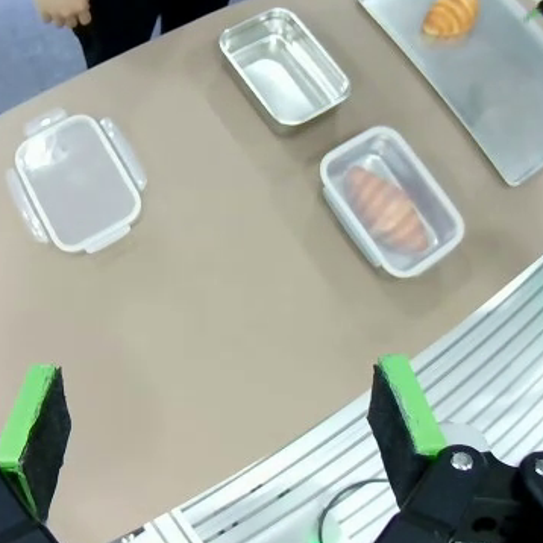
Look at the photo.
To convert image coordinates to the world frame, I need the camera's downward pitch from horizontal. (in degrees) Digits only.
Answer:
74
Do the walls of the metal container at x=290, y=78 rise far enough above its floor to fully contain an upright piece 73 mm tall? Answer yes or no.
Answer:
No.
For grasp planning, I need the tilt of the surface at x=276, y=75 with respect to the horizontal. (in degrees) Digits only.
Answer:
1
